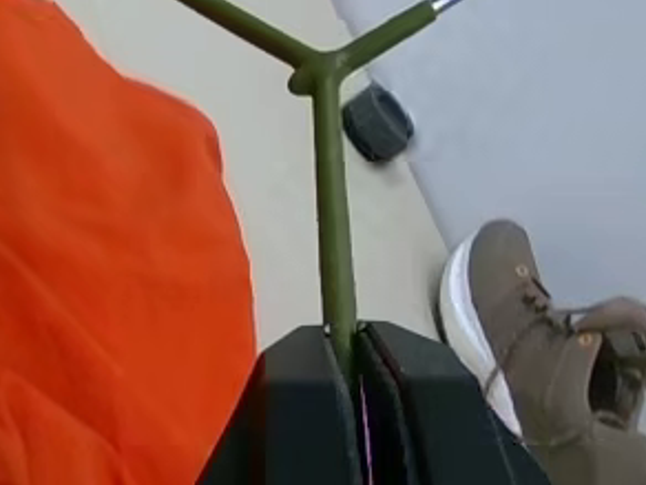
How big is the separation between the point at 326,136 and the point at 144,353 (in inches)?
8.54

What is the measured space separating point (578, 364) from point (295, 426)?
20.27 inches

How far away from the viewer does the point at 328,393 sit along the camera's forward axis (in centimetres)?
7.8

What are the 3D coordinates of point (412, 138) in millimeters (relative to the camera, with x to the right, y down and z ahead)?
(78, -90, 781)

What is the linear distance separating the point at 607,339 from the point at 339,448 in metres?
0.541

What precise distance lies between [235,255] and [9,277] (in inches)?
6.18

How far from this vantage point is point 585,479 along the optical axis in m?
0.532

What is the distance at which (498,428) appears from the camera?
7.6cm

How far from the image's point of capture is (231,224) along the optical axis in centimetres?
43.0

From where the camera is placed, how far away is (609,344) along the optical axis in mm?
580

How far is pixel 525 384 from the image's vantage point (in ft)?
1.864

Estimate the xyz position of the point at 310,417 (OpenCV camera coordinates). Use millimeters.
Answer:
(-1, 15, 75)

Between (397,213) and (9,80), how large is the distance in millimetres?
395

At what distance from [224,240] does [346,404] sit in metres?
0.342

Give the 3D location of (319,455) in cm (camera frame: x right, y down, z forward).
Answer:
(0.0, 1.7, 7.1)

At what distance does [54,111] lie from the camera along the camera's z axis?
0.368 metres

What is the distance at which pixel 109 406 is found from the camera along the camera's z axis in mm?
264

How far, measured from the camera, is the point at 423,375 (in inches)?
3.18
